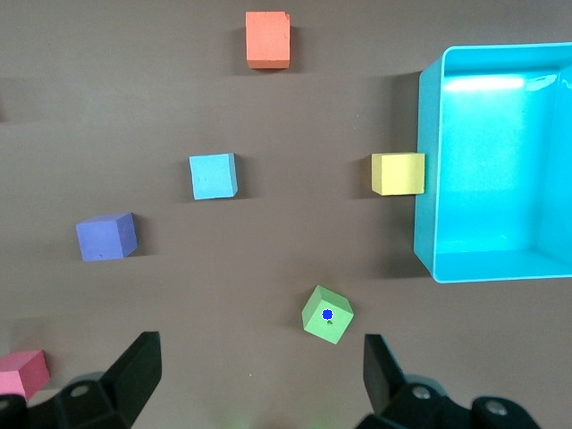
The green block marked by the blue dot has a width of 3 inches.
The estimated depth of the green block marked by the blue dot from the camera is 22 inches.
